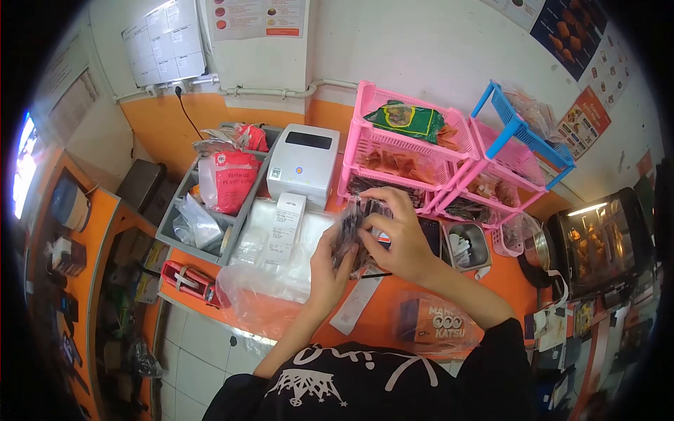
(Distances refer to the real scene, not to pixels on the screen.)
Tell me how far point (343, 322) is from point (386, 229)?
0.35 m

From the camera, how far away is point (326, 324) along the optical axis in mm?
505

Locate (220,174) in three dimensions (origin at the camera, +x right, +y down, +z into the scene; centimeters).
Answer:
(-29.8, -9.2, 46.3)

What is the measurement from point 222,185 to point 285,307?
0.35m

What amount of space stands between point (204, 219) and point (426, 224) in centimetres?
68.3

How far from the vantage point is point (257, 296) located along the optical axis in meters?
0.44

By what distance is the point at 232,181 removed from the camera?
1.594 feet

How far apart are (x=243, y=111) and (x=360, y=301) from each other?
776 millimetres

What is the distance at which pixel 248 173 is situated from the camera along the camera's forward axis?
0.54 m

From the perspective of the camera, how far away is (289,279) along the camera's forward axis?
552 mm

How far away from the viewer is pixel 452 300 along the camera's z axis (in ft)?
0.91

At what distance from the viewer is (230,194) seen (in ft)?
1.63

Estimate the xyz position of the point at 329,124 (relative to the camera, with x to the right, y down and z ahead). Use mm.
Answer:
(-51, -356, 828)

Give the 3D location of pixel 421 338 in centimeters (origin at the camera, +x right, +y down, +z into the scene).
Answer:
(18.9, 29.9, 42.0)

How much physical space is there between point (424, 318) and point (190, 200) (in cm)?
67.7

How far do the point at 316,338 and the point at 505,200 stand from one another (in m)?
0.76

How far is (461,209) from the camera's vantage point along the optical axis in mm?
665

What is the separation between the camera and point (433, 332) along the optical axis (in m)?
0.43
